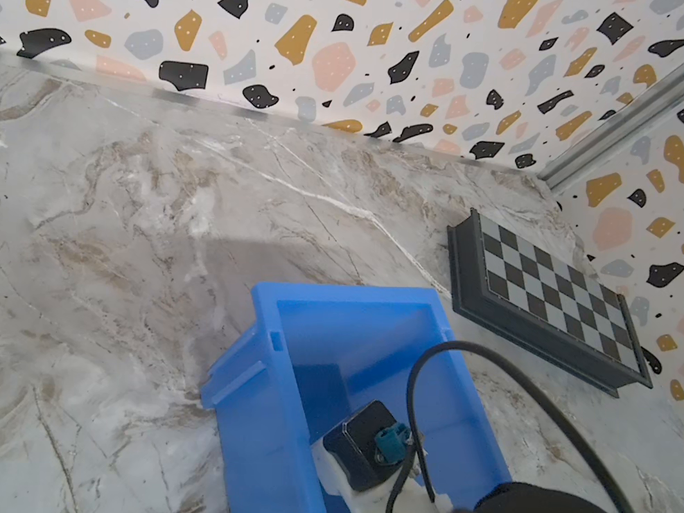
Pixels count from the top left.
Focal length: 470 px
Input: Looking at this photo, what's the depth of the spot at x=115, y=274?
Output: 13.3 inches
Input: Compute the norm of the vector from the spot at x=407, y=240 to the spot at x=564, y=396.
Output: 9.3 inches
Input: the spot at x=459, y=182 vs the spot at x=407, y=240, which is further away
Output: the spot at x=459, y=182
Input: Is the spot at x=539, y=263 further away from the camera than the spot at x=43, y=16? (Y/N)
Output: Y
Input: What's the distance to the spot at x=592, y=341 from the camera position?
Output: 24.6 inches
